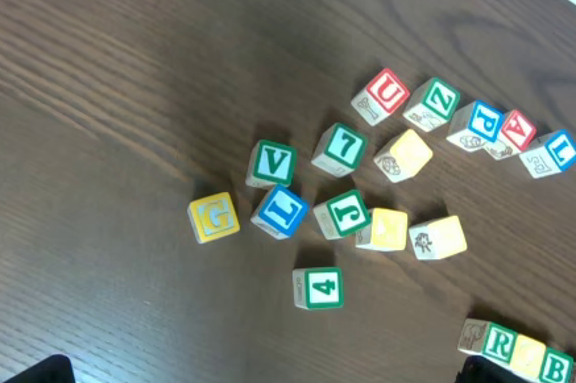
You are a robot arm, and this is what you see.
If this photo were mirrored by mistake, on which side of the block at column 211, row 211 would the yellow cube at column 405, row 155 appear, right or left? left
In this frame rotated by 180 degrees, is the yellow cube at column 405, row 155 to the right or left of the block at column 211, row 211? left
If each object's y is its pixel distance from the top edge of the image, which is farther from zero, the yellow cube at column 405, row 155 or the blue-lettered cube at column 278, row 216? the blue-lettered cube
